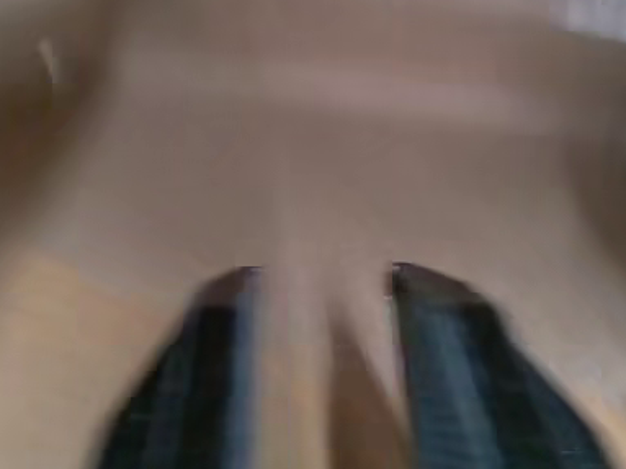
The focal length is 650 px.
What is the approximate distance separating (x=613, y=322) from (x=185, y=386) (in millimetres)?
97

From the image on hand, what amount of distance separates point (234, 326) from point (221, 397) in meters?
0.01

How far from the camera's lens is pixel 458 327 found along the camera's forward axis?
77 mm

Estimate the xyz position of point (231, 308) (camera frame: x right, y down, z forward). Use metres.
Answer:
(-0.010, 0.009, 0.081)

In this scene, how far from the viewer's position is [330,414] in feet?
0.34

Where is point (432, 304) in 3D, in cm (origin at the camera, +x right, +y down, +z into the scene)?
(1.5, 0.9, 8.2)

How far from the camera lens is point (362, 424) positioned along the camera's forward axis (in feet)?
0.33

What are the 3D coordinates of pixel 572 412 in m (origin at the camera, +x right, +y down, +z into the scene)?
(0.027, 0.019, 0.068)

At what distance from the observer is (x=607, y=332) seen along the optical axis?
130mm

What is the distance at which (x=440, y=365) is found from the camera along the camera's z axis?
7.4cm

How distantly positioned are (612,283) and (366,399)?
0.07m

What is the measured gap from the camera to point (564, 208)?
16.0 centimetres

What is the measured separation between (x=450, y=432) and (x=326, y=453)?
0.109 ft

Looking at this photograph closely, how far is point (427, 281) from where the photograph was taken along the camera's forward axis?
0.09 m

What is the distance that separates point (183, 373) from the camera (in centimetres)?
7.1

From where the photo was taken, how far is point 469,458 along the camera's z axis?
0.214 ft
